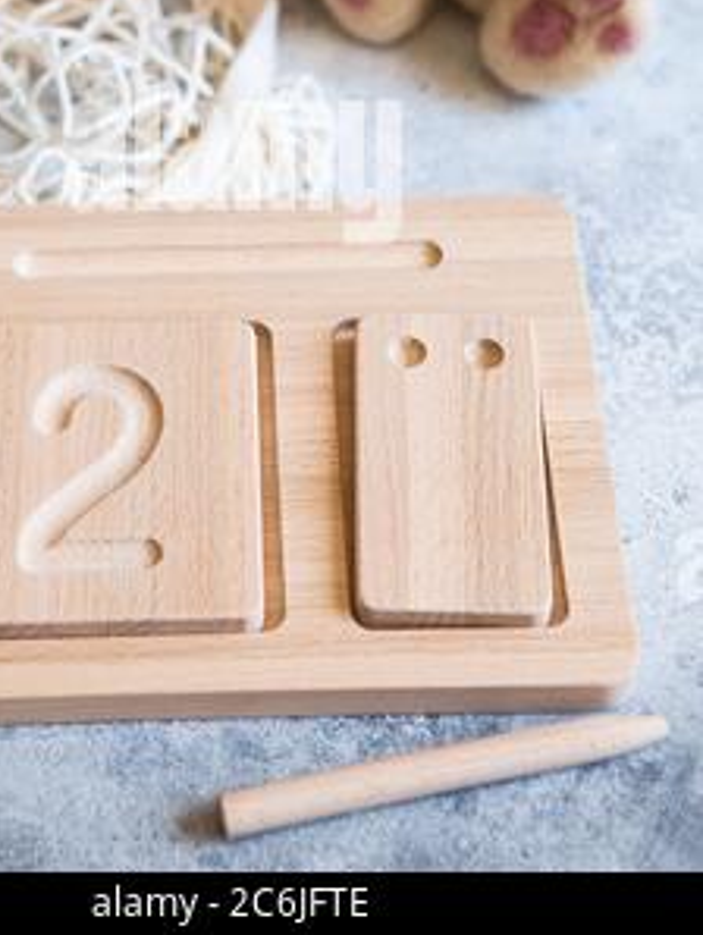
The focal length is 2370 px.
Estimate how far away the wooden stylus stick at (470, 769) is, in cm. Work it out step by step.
Opposite edges: (219, 817), (665, 724)
Physical size ~ 17.6 cm
Apparent size = sqrt((665 - 219)**2 + (817 - 724)**2) = 456 px
Distance from the camera = focal length * physical size / apparent size = 2370 * 17.6 / 456 = 91.5 cm
